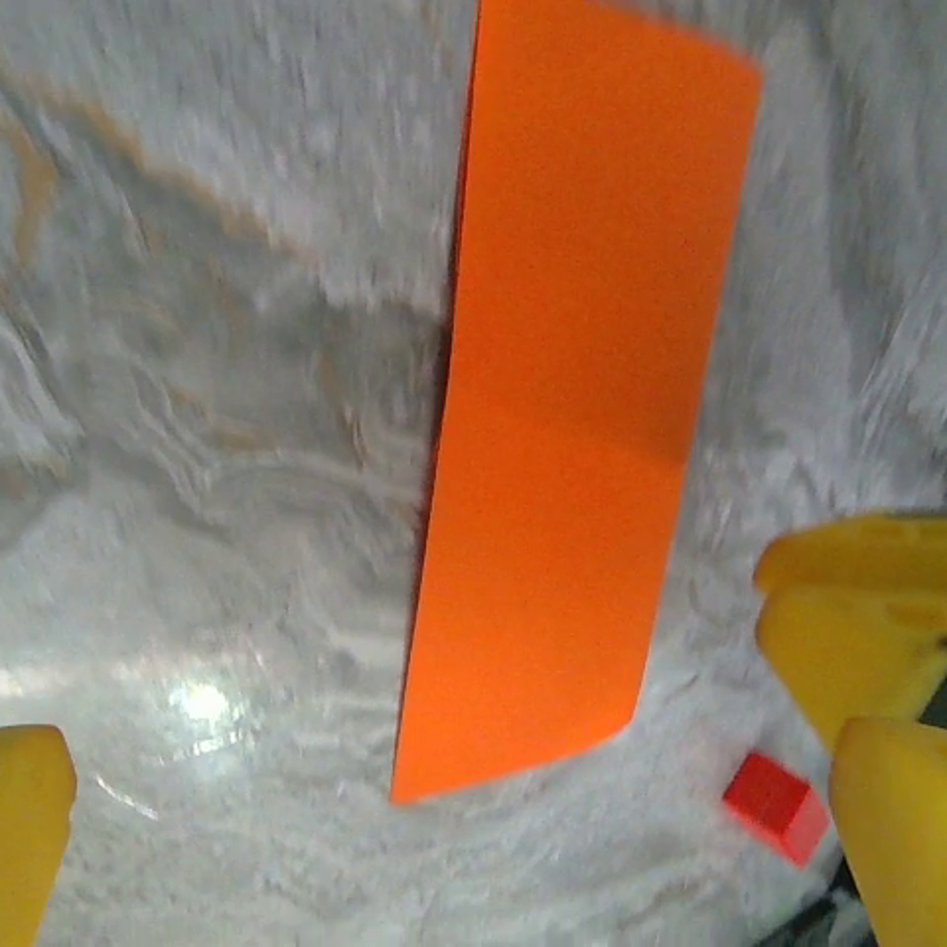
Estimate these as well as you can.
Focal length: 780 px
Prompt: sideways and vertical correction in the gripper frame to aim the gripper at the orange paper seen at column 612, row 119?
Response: right by 1.5 inches / up by 2.7 inches

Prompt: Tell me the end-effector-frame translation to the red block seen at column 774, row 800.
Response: right by 5.9 inches / down by 8.3 inches / forward by 7.2 inches

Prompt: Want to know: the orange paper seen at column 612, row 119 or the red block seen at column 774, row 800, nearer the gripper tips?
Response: the orange paper

